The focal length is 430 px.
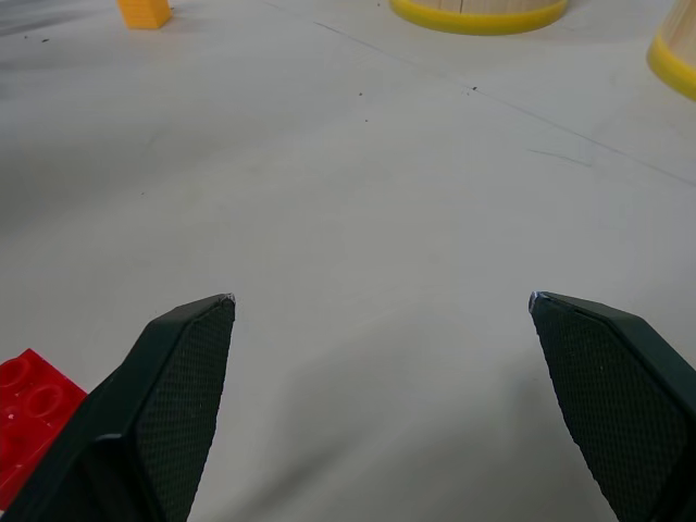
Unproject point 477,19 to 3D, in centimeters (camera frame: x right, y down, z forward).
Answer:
(10.9, -19.5, 34.7)

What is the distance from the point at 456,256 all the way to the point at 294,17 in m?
0.316

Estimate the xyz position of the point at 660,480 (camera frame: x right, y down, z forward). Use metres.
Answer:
(0.046, 0.032, 0.061)

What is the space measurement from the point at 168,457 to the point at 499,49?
1.145 feet

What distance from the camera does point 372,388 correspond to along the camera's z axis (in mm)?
131

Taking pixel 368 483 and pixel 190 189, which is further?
pixel 190 189

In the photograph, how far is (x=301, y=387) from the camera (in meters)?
0.130

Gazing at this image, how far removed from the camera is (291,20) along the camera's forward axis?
382 mm

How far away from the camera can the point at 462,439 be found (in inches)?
4.55

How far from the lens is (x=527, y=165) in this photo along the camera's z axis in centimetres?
21.9

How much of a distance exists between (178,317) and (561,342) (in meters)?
0.076

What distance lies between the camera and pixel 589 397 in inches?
3.08

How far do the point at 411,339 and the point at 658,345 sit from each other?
79 mm

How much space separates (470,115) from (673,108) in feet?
0.391

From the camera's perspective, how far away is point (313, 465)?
0.385ft

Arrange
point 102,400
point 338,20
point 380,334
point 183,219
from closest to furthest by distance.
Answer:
point 102,400 → point 380,334 → point 183,219 → point 338,20

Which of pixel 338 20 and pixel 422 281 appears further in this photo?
pixel 338 20

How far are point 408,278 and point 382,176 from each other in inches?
2.78

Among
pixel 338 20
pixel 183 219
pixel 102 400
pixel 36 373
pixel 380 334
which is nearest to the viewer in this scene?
pixel 102 400

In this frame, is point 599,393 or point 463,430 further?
point 463,430

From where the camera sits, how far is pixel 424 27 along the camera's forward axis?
0.358m

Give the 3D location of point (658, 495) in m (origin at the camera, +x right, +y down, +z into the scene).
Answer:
(0.046, 0.034, 0.062)

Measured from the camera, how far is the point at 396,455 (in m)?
0.118
